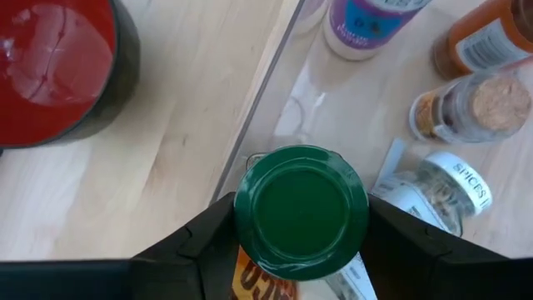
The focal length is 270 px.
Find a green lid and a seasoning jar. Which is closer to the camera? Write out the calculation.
Green lid: pixel (302, 200), depth ≈ 8.4 cm
Seasoning jar: pixel (472, 111), depth ≈ 13.9 cm
Depths: 8.4 < 13.9
Closer to the camera: green lid
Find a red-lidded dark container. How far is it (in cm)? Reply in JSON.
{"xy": [71, 46], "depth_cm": 16.3}
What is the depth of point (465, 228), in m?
0.19
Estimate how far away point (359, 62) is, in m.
0.19
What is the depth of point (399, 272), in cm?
7.1
